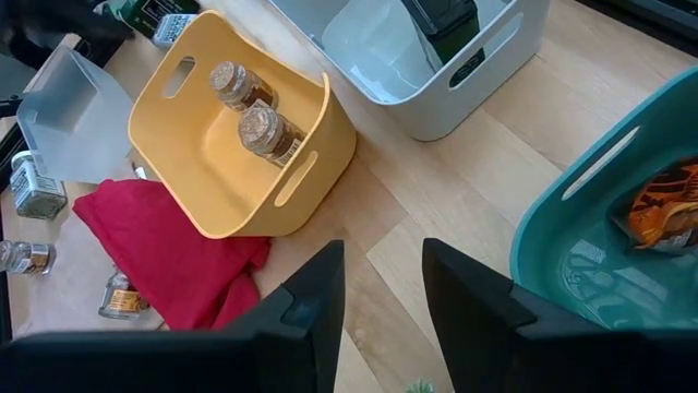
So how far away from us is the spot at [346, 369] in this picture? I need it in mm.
260 mm
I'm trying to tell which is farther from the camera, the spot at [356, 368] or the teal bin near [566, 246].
the spot at [356, 368]
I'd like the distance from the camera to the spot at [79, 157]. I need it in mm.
508 mm
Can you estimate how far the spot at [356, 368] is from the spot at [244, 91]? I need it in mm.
254 mm
